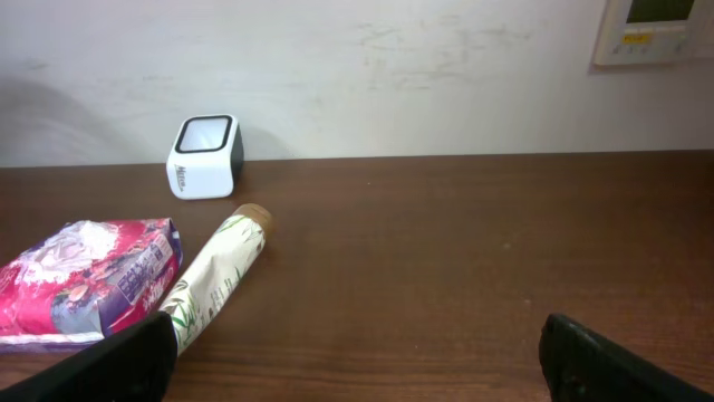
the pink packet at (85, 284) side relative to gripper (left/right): Left
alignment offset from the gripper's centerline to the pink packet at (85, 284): 213 mm left and 107 mm down
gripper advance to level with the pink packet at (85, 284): 157 mm
